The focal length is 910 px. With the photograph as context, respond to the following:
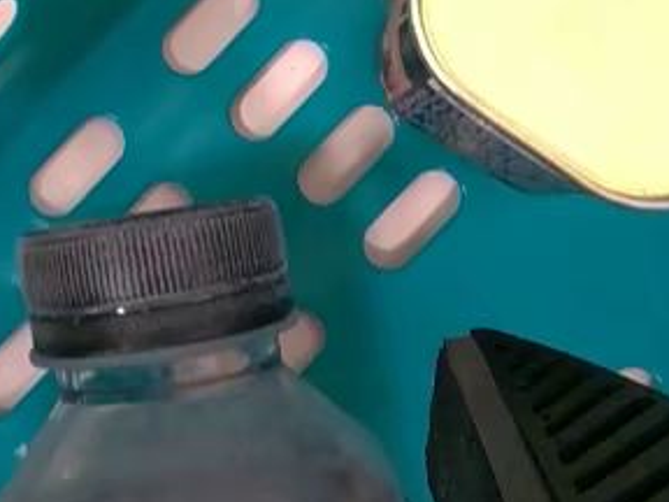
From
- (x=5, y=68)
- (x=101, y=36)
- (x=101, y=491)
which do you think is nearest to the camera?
(x=101, y=491)

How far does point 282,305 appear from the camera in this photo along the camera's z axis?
0.423ft

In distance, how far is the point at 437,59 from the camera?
12.8cm

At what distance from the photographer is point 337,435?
0.428 ft

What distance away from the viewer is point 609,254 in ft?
0.605

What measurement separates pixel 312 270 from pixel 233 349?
0.181 feet

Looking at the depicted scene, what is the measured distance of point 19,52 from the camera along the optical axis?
0.145 metres

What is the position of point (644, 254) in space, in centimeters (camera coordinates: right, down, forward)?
(6.0, 0.1, 18.5)

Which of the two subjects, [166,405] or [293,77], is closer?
[166,405]

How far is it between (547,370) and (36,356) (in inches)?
2.75

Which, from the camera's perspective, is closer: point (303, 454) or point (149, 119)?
point (303, 454)

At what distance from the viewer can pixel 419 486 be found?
0.598ft

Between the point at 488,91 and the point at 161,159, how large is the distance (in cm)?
6.9

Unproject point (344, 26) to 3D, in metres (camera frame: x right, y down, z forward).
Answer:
(0.002, -0.043, 0.175)

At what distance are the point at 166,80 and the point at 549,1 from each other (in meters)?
0.074

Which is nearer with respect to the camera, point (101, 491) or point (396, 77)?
point (101, 491)

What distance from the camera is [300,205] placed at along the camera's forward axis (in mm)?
176

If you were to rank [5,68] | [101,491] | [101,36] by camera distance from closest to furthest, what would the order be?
[101,491]
[5,68]
[101,36]

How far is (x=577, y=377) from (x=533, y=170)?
42 mm

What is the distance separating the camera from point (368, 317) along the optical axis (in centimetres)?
17.9

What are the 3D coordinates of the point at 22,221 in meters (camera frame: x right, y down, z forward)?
(-0.060, -0.006, 0.169)

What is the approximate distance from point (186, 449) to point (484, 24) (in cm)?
7.1

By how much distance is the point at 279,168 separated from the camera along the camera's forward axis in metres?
0.175
